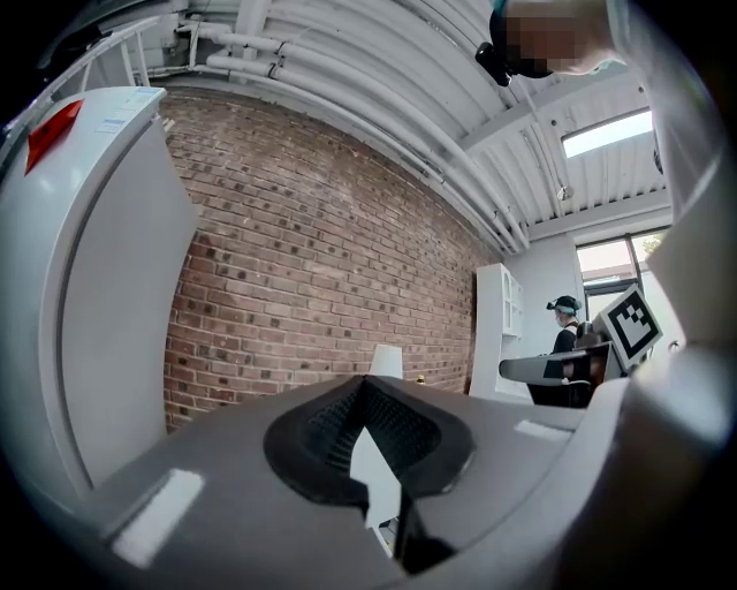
Operator: Depth estimate for the spot at (351, 264), please. Use m.
Robot: Roughly 0.96 meters.
Operator: Find the distance between the spot at (495, 163) and the spot at (351, 264). Use m.
Robot: Roughly 2.01 meters in a straight line.
Operator: Which would the camera see as farther away: the spot at (412, 316) or the spot at (521, 328)?
Robot: The spot at (521, 328) is more distant.
